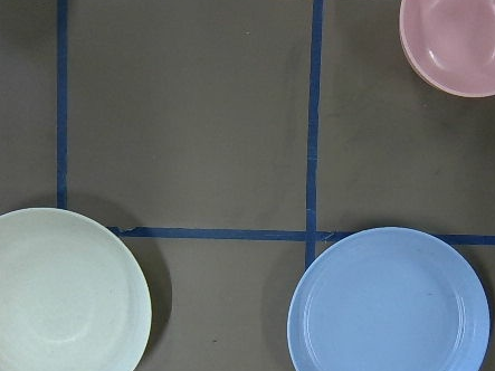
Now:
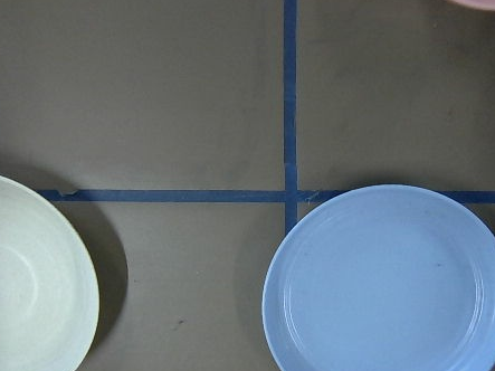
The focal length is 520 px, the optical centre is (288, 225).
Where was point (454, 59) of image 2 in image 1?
[439, 132]
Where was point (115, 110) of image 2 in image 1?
[171, 163]
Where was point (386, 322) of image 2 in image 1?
[386, 341]
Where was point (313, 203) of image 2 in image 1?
[329, 242]
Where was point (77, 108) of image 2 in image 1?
[140, 161]
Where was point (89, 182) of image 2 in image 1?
[146, 221]
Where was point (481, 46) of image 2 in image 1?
[459, 123]
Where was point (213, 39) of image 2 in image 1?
[254, 111]
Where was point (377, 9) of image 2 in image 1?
[381, 93]
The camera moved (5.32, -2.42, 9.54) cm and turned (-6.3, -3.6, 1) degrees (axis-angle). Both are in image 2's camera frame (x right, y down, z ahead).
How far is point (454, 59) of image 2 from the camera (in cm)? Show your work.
Match in image 1: (439, 132)
Lens distortion: small
Corrected for the turn = (439, 132) rotated by (6.3, 3.6, -1) degrees = (478, 66)
Disparity in x = 478 - 454 = 24 px
Pixels from centre = 478 - 288 = 190 px
Depth = (focal length * move right - pixels from centre * move ahead) / disparity = (520 * 5.32 - 190 * 9.54) / 24 = (2766.4 - 1812.6) / 24 = 953.8 / 24 = 39.7 cm
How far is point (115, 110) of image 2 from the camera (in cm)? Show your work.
Match in image 1: (171, 163)
Lens distortion: small
Corrected for the turn = (171, 163) rotated by (6.3, 3.6, -1) degrees = (201, 107)
Disparity in x = 201 - 115 = 86 px
Pixels from centre = 201 - 288 = -87 px
Depth = (focal length * move right - pixels from centre * move ahead) / disparity = (520 * 5.32 - (-87) * 9.54) / 86 = (2766.4 - (-829.98)) / 86 = 3596.38 / 86 = 41.8 cm
